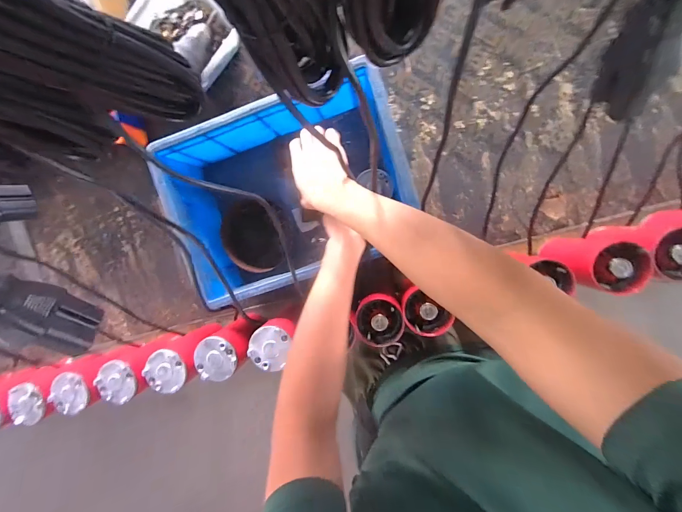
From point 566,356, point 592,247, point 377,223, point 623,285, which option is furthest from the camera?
point 592,247

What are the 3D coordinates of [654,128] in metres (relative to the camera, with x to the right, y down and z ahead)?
(0.582, -0.236, 0.557)

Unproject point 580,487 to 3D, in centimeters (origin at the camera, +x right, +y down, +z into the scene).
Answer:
(15.1, 14.7, 19.0)

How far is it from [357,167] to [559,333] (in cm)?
49.6

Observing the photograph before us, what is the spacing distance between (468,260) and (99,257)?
32.34 inches

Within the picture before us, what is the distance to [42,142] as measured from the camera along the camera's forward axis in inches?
10.43

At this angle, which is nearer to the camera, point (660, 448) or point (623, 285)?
point (660, 448)

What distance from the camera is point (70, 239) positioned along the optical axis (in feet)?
2.350

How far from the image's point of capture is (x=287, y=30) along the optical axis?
7.26 inches

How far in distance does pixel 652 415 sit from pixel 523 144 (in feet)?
1.706

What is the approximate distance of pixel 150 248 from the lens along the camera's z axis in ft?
2.225

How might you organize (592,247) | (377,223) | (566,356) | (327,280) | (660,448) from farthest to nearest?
(592,247) > (327,280) > (377,223) > (566,356) > (660,448)

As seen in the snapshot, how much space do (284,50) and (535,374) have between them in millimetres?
288

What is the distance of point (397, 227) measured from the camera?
0.307m

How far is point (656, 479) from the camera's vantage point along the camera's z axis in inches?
6.51

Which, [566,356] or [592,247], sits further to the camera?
[592,247]

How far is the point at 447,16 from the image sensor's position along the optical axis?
0.589 m

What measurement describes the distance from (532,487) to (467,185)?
500mm

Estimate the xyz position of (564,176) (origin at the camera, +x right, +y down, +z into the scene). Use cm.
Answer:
(42.7, -15.2, 57.1)

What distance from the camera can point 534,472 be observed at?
213mm

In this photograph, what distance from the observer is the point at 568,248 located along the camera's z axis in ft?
1.811

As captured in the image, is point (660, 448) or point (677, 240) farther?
point (677, 240)

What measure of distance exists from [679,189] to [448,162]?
1.287ft
